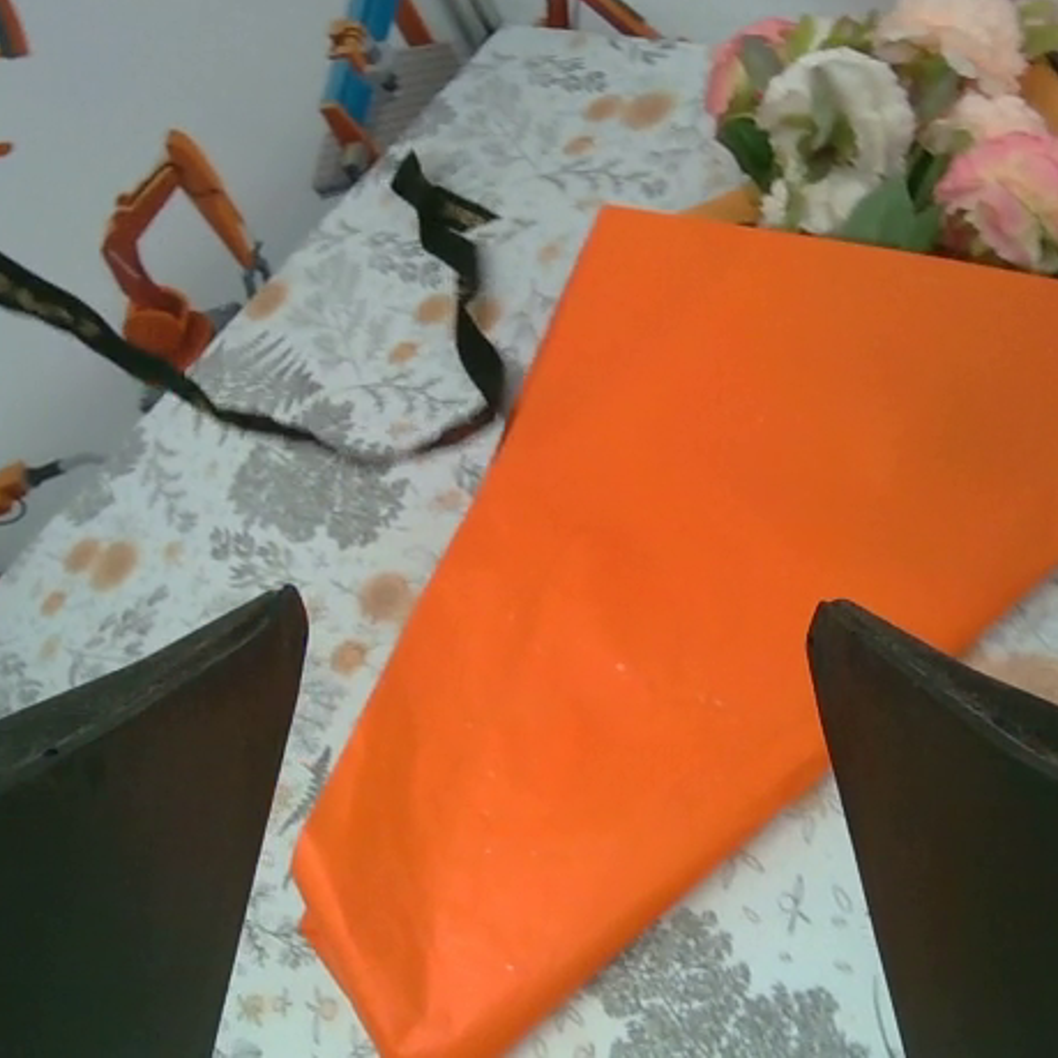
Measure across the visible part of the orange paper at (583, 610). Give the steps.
Real size ~ 38.3 cm
Opposite edges: (295, 871), (966, 265)
Size in pixels = sqrt((966 - 295)**2 + (871 - 265)**2) = 904 px
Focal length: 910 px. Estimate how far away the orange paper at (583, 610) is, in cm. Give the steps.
Distance from the camera = focal length * real size / size in pixels = 910 * 38.3 / 904 = 38.6 cm
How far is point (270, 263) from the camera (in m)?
0.807
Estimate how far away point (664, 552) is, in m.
0.400
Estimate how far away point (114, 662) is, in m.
0.580
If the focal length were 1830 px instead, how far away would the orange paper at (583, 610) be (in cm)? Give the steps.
Distance from the camera = focal length * real size / size in pixels = 1830 * 38.3 / 904 = 77.5 cm
